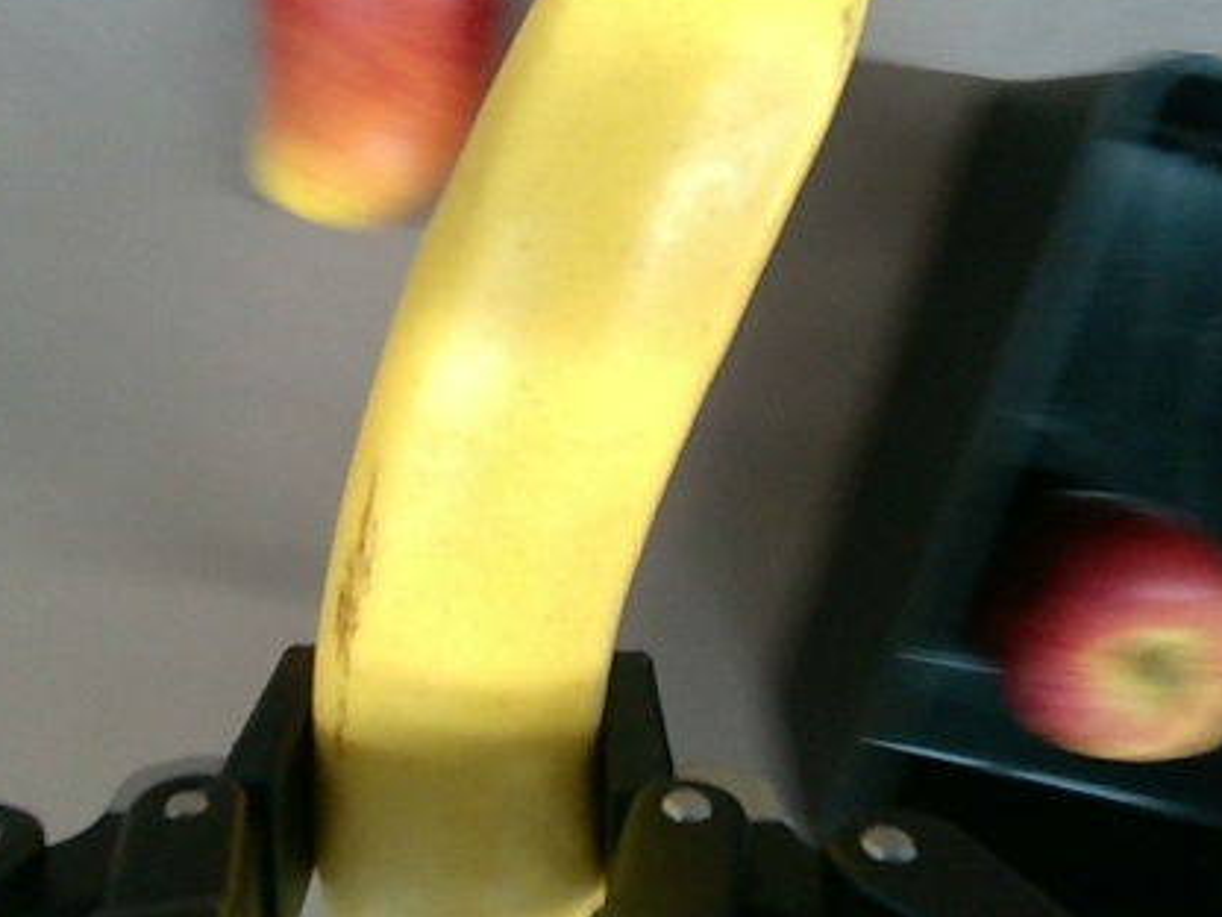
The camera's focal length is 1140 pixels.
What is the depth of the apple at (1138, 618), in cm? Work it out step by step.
Real size: about 7.2 cm
Endpoints: (1092, 758), (1173, 515)
Apparent size = sqrt((1173 - 1092)^2 + (758 - 515)^2) = 256 px
Distance = focal length * real size / apparent size = 1140 * 7.2 / 256 = 32.1 cm
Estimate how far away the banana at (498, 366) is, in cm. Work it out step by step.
Real size: about 3.6 cm
Endpoints: (388, 333), (692, 425)
Apparent size = sqrt((692 - 388)^2 + (425 - 333)^2) = 318 px
Distance = focal length * real size / apparent size = 1140 * 3.6 / 318 = 12.9 cm
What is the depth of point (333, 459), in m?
0.368
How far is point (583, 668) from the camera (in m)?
0.134
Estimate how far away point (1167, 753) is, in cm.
31.6
